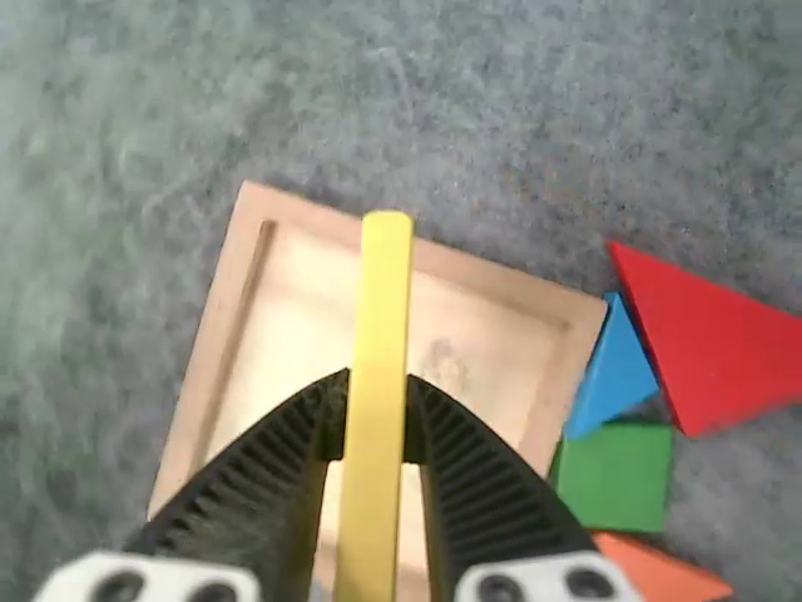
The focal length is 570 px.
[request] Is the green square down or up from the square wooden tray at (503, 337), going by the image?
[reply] down
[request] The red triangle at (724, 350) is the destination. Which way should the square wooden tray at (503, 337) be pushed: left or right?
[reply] right
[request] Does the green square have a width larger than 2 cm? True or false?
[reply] true
